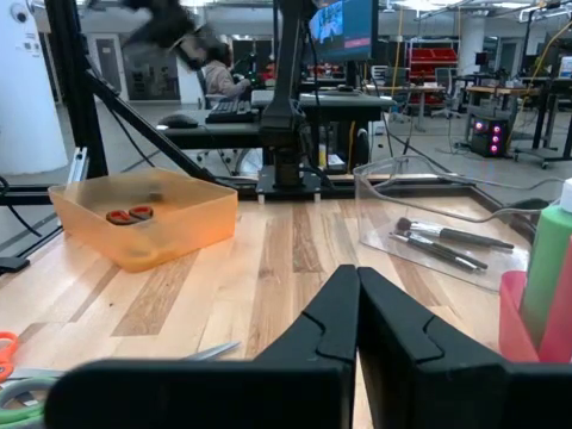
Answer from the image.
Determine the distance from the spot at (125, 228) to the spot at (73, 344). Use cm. approx 14.6 cm
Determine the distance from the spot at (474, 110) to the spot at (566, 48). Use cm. approx 101.9 cm
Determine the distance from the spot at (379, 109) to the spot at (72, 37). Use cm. approx 87.3 cm
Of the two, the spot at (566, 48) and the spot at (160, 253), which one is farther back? It would be the spot at (566, 48).
